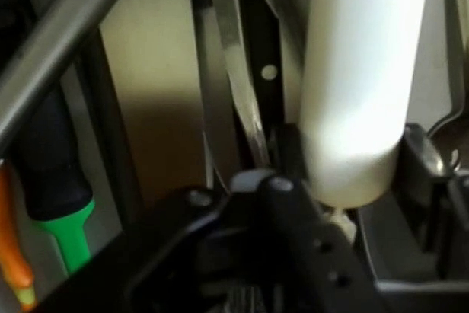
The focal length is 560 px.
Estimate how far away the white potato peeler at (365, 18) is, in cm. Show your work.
Actual span ≈ 2.9 cm
Edges: (307, 12), (421, 24)
Apparent span = √((421 − 307)² + (24 − 12)²) = 115 px
Distance = focal length × actual span / apparent span = 560 × 2.9 / 115 = 14.1 cm
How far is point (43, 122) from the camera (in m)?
0.242
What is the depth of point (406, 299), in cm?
9.3
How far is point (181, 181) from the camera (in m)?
0.260
